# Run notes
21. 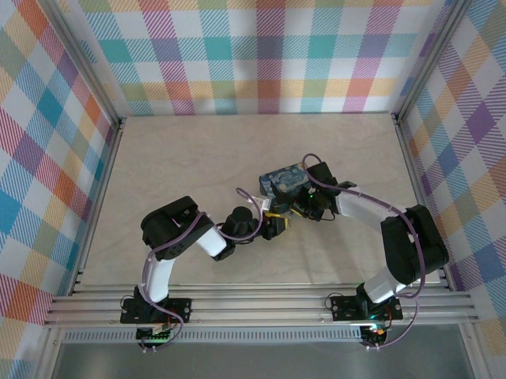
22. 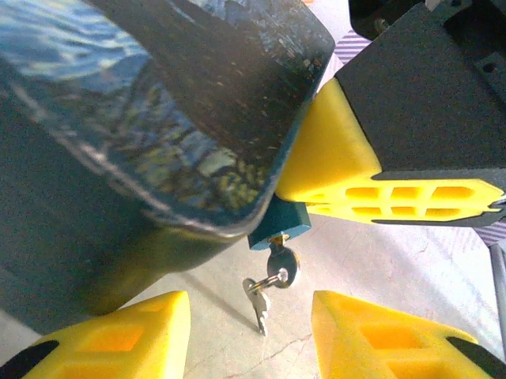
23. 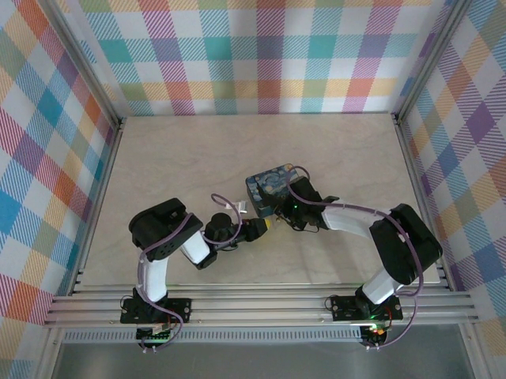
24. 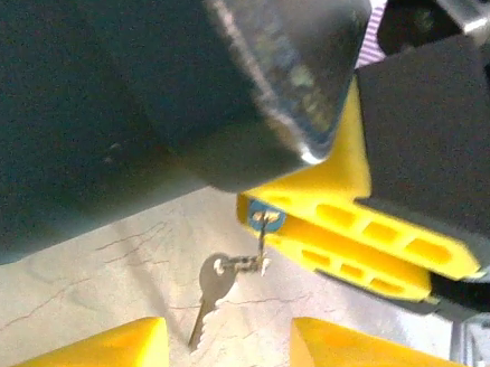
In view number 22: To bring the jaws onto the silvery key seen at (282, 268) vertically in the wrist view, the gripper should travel 5 millimeters up.
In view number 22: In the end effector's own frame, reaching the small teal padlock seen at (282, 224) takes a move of 10 millimeters to the right, 19 millimeters up and 16 millimeters forward.
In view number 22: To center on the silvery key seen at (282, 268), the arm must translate right.
